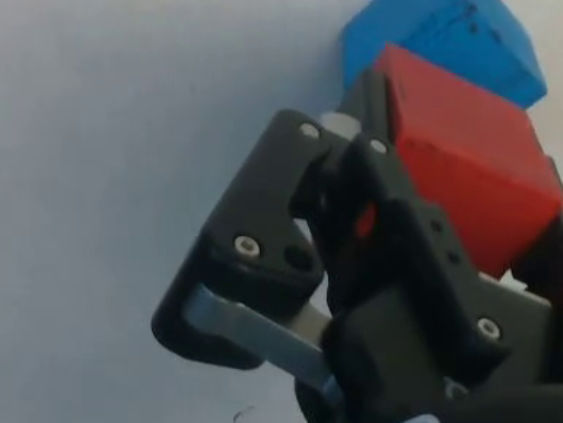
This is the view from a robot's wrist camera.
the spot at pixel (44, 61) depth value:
35.6 cm.
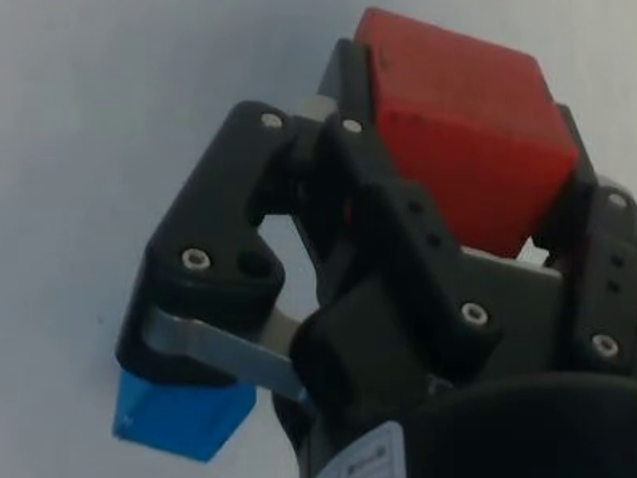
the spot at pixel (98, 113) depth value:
38.9 cm.
